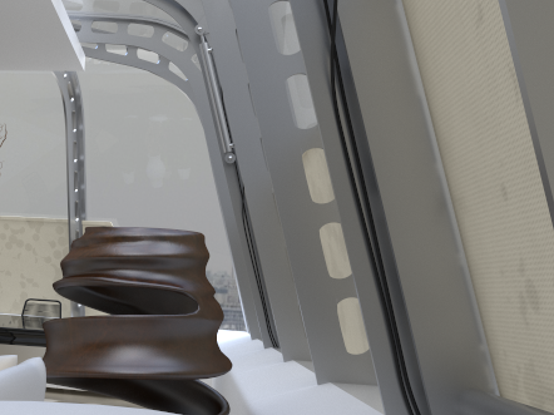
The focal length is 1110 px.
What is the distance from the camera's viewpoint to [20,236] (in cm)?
1109

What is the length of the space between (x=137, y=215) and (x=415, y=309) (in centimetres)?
838

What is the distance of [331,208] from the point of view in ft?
14.2

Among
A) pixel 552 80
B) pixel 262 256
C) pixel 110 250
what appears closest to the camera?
pixel 552 80

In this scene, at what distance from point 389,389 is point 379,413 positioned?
1.39 ft

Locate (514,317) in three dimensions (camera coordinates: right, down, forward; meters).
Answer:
(0.49, 0.23, 2.40)

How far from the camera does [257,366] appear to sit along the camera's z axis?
5.95 m

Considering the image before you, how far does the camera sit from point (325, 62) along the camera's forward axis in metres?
2.81

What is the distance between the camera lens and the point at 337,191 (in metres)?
2.79

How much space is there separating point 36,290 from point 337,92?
29.0 feet

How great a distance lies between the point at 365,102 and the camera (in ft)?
8.95

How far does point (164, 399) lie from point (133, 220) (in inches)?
280

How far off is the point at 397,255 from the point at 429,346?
0.23 m

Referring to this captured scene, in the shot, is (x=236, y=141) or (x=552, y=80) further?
(x=236, y=141)

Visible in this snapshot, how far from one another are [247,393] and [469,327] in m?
2.11

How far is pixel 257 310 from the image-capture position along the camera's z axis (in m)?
7.35

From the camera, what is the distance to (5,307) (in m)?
11.3

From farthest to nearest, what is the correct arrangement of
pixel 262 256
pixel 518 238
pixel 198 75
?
1. pixel 198 75
2. pixel 262 256
3. pixel 518 238

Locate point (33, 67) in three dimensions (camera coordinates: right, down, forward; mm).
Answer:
(-2081, -1206, 9392)

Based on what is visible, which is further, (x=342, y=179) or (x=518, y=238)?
(x=342, y=179)

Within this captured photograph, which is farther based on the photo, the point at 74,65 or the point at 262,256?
the point at 74,65

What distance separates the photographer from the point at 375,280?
2779mm

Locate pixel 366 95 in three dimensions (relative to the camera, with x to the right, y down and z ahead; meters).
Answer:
(0.21, -0.27, 2.73)
